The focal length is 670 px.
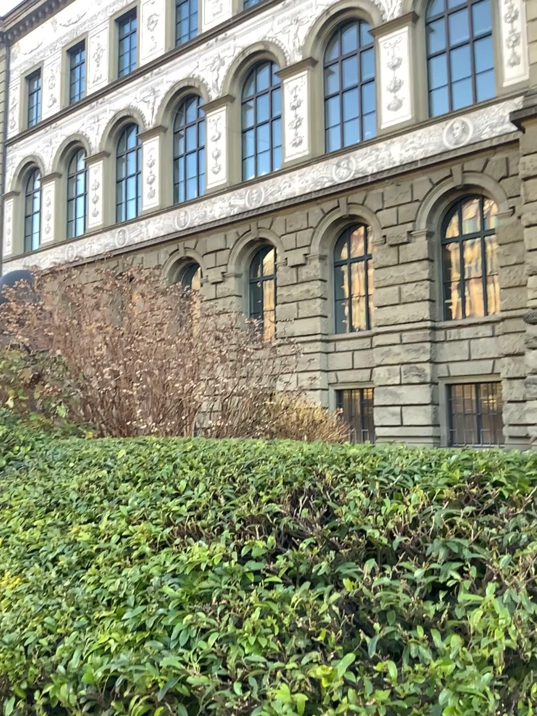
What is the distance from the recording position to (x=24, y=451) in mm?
4890

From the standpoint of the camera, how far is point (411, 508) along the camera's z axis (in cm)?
279

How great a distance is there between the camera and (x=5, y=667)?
111 inches

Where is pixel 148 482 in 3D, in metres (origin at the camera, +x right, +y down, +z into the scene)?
(-0.69, 0.72, 3.89)

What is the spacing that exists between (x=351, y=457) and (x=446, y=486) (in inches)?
30.6

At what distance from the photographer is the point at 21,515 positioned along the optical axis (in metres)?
3.91

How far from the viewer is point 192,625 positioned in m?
2.50

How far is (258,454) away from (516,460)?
1491mm

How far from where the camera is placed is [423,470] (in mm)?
3254

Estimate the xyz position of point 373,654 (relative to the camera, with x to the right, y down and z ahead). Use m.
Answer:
(0.32, 0.92, 2.09)

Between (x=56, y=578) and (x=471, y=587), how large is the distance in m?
1.95

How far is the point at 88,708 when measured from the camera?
2527mm

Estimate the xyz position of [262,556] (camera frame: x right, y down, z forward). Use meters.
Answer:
(-0.03, 0.83, 2.84)

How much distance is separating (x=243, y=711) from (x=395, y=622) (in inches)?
21.7

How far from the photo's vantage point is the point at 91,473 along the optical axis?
412 centimetres

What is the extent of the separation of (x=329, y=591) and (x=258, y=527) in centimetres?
68

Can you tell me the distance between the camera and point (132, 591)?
287 centimetres
